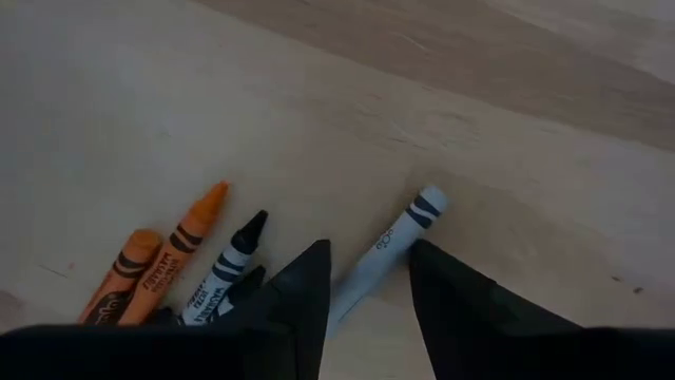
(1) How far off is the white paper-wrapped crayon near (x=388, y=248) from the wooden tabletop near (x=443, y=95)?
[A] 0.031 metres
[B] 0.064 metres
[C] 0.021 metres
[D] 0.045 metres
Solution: [D]
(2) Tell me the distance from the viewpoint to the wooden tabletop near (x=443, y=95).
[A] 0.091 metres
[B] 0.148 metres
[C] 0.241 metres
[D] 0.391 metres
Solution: [A]
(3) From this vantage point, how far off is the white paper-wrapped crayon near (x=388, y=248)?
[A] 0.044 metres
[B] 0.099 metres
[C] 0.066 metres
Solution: [B]
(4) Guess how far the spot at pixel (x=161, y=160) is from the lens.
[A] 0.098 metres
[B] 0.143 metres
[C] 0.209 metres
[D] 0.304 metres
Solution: [A]
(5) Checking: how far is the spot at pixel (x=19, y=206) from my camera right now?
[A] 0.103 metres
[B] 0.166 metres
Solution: [A]
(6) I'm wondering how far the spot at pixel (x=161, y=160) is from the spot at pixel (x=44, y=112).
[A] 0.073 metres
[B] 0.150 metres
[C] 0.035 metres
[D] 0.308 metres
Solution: [C]
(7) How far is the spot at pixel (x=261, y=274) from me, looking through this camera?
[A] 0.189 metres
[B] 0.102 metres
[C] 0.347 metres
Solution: [B]
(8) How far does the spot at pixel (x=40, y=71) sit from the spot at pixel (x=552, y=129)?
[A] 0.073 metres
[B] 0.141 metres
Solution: [B]
